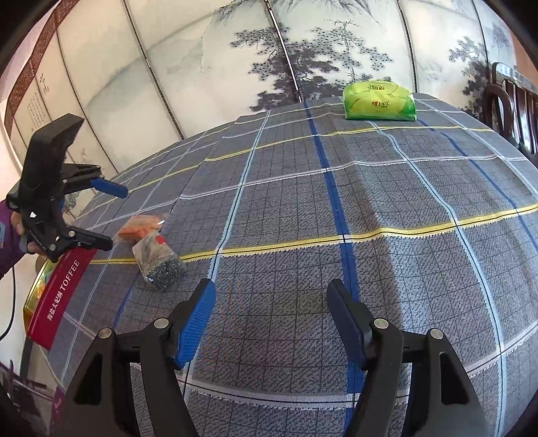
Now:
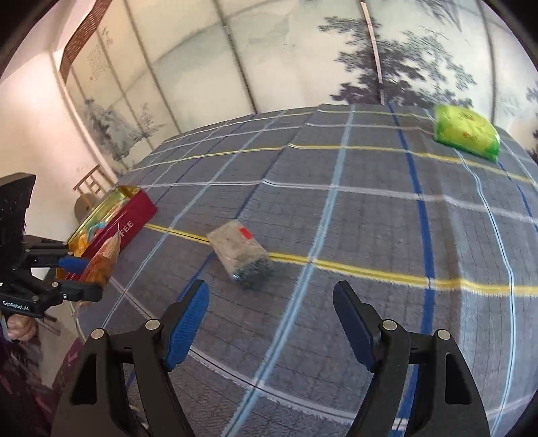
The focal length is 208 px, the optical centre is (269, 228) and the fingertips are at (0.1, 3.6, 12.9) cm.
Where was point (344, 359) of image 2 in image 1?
[262, 338]
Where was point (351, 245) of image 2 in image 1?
[256, 230]
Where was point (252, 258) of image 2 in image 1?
[161, 260]
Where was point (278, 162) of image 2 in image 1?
[194, 177]
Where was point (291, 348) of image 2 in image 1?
[208, 337]
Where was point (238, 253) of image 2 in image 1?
[151, 258]
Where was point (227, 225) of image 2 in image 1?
[147, 236]
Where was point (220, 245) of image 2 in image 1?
[140, 255]
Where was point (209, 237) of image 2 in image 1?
[134, 252]
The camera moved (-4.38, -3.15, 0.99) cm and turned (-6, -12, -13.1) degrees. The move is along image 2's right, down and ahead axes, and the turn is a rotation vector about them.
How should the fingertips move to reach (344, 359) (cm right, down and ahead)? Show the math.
Match in image 1: (262, 338)
Lens distortion: too large to triangulate
Estimated depth ≈ 11.2 cm
Right of the camera ≈ 5.0 cm
Down from the camera ≈ 8.8 cm
From the fingertips = (right, down, depth) − fingertips = (5.0, 8.8, 11.2) − (0.1, 3.6, 12.9) = (4.9, 5.2, -1.7) cm
Between the fingers? no
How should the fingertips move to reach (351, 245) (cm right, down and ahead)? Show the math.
Match in image 1: (256, 230)
Lens distortion: too large to triangulate
Estimated depth ≈ 17.5 cm
Right of the camera ≈ 7.4 cm
Down from the camera ≈ 1.6 cm
From the fingertips = (right, down, depth) − fingertips = (7.4, 1.6, 17.5) − (0.1, 3.6, 12.9) = (7.3, -2.0, 4.6) cm
Between the fingers? no
